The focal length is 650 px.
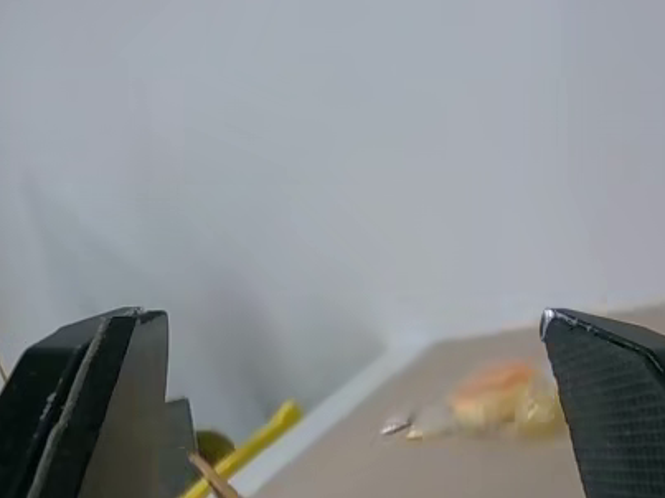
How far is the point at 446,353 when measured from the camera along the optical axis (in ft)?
2.84

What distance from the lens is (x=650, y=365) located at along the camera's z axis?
7.8 cm

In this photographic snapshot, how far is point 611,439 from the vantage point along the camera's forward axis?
86 millimetres

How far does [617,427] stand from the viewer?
0.08 meters

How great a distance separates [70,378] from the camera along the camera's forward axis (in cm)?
6.9

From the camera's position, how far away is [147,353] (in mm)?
85

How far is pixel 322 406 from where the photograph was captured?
90.5 cm

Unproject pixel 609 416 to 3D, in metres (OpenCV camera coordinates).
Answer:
(0.036, 0.022, 0.086)

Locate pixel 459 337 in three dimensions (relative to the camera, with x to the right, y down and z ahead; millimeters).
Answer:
(169, 120, 891)

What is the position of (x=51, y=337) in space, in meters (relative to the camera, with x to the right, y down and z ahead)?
(-0.035, 0.011, 0.078)

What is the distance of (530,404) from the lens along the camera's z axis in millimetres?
567

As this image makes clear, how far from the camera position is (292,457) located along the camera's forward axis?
80.4 centimetres
